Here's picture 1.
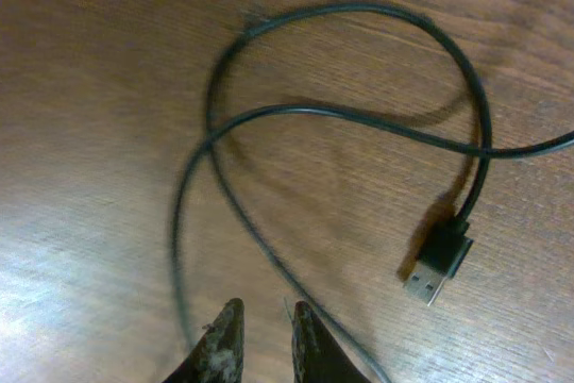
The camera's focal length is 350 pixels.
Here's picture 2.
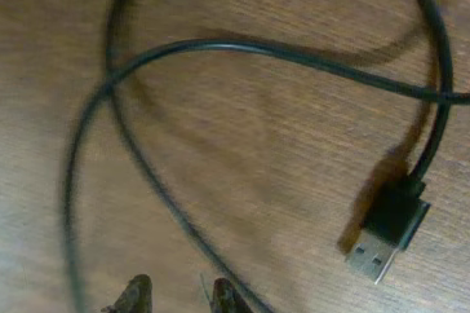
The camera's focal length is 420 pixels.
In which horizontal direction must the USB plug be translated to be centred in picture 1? left
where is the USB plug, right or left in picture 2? right
